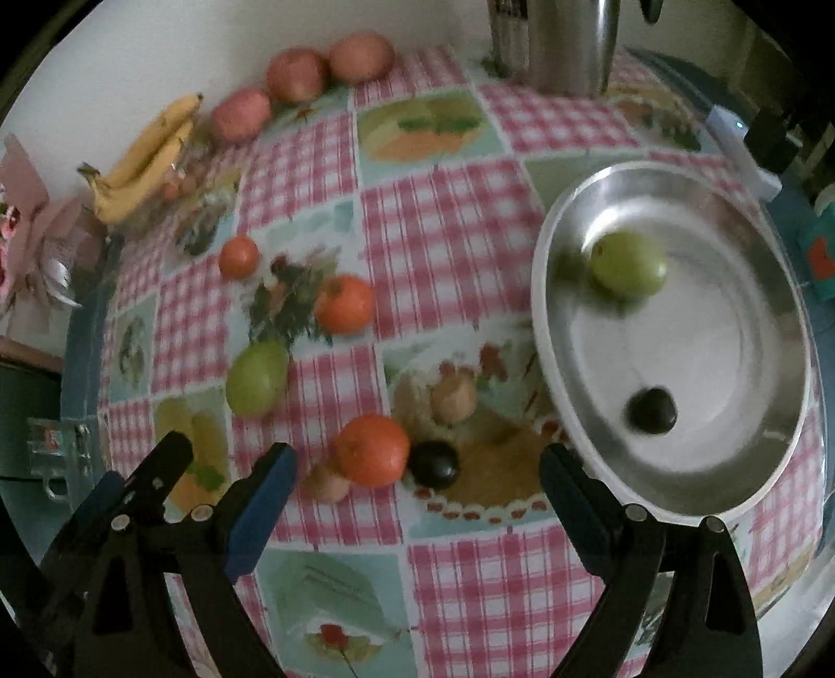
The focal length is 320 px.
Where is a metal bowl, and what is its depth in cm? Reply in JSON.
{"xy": [662, 344], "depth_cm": 15.4}
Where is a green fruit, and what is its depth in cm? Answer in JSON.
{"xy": [627, 262], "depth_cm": 13.9}
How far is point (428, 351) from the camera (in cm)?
18.5
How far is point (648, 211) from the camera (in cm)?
16.3
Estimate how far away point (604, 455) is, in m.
0.13
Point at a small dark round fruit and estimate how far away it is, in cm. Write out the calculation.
Location: (433, 460)
Edge pixels: (407, 465), (459, 465)
Apparent span = 459 - 407 = 52 px
Real span: about 2.6 cm
Depth = focal length * real span / apparent span = 320 * 2.6 / 52 = 16.0 cm
